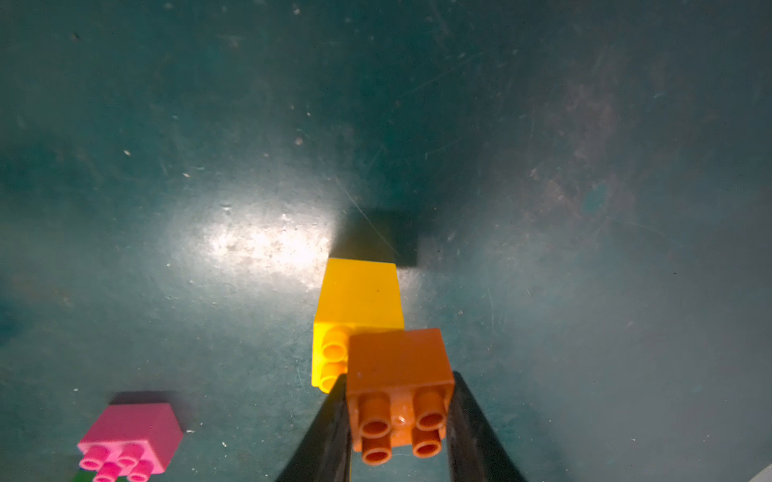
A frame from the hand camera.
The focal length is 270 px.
Operator: A scanner reads this picture one horizontal line at a time, beginning with the top line. Which of the pink brick near [130, 444] or the yellow brick near [360, 305] does it reach first?
Robot: The yellow brick
Operator: Which has fewer pixel columns between it and the image's left edge: the pink brick near [130, 444] or the orange square brick near [400, 384]?
Robot: The pink brick
Operator: When rendering a z-buffer whose values increase with distance from the camera, which has the larger value, the pink brick near [130, 444] or the orange square brick near [400, 384]?
Robot: The pink brick
Operator: Would the pink brick near [130, 444] need a longer hook than the orange square brick near [400, 384] to pull it in to the camera?
Robot: Yes
Operator: Would it be false to say the orange square brick near [400, 384] is to the left of the pink brick near [130, 444] from the camera's view?
Robot: Yes
